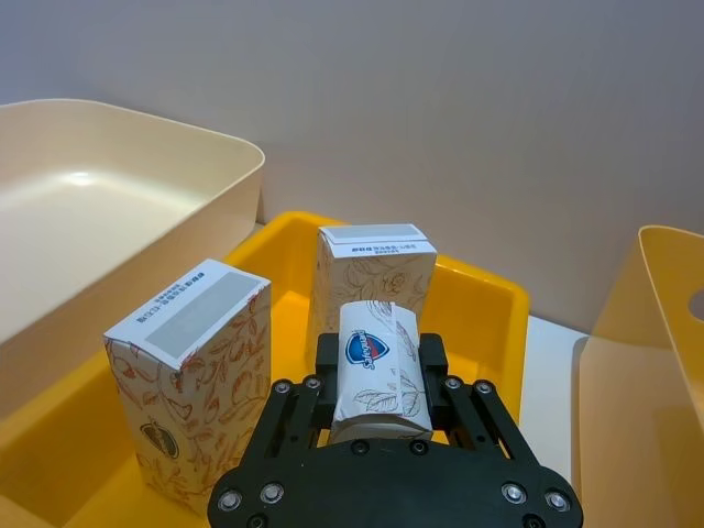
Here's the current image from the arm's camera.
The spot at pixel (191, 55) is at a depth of 15.1 inches.
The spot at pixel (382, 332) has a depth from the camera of 6.5 inches.
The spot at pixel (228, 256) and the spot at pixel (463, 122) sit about 8.0 inches from each other.
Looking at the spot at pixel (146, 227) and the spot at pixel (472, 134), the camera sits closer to the spot at pixel (472, 134).
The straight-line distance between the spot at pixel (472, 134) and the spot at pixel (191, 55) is 10.1 inches.
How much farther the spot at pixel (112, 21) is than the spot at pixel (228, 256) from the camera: 5.3 inches.
